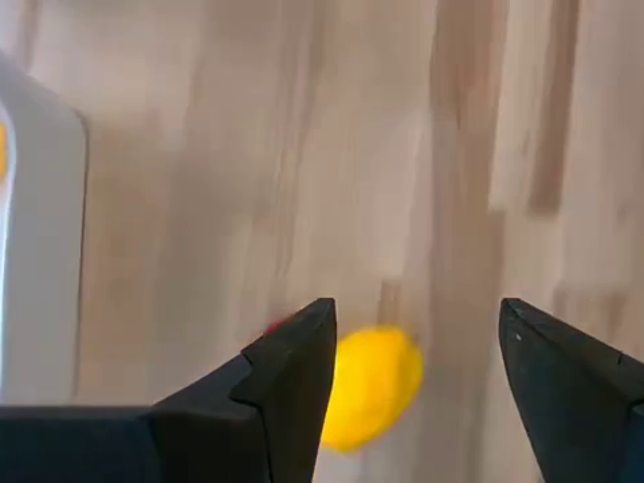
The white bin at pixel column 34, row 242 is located 0.19 m from the end effector's fingertips.
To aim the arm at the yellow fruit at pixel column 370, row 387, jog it 0.02 m left and 0.07 m down.
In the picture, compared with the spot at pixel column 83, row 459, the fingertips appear higher.
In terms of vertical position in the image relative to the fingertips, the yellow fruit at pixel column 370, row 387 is further down.
